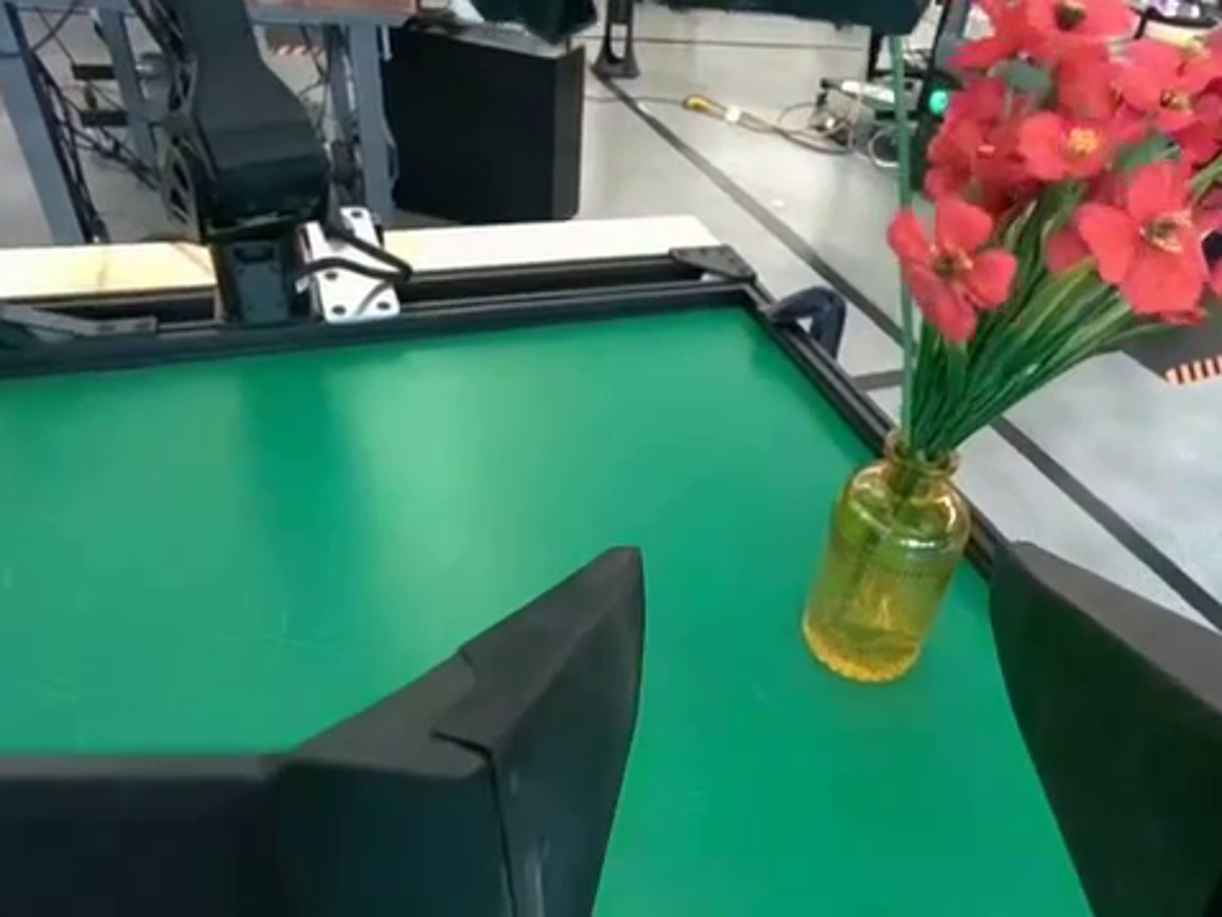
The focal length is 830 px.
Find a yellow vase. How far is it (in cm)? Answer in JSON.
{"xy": [885, 585], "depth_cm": 39.2}
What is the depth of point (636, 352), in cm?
63.9
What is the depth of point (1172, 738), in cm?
6.8
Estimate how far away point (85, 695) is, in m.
0.356
